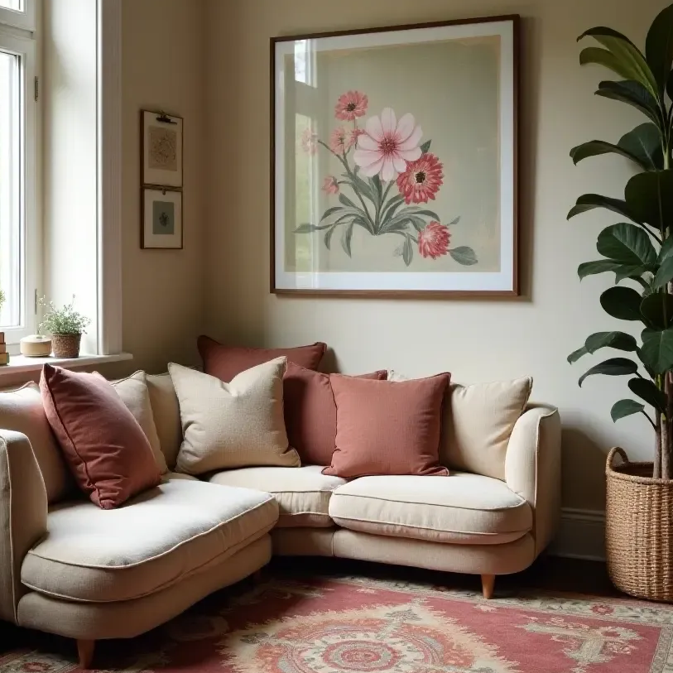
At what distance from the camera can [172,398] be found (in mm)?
4132

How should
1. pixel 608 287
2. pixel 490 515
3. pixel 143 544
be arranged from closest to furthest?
pixel 143 544 < pixel 490 515 < pixel 608 287

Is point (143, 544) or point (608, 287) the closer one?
point (143, 544)

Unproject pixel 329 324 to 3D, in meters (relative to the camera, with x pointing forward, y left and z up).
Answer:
(4.65, 0.03, 0.06)

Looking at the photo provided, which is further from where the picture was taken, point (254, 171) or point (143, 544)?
point (254, 171)

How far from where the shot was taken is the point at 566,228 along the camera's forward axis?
4182 mm

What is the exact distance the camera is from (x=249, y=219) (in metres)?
4.81

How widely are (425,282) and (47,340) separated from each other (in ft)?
5.45

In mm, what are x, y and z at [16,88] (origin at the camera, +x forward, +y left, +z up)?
(4080, 1345, 1042)

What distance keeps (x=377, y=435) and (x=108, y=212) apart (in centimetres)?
149

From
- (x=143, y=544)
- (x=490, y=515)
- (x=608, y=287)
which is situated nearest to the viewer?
(x=143, y=544)

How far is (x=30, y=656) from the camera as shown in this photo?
300 cm

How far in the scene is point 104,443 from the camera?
11.0ft

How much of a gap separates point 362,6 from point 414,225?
105cm

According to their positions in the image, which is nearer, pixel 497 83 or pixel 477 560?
pixel 477 560

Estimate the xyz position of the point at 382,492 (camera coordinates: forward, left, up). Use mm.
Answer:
(3691, -171, -587)

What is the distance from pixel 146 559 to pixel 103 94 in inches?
83.8

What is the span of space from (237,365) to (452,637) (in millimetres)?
1690

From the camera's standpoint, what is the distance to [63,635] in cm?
291

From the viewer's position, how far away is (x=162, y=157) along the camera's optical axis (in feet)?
14.8

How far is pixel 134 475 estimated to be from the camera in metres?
3.41

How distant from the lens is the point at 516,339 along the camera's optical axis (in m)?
4.28

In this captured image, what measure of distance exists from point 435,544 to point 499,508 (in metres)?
0.29
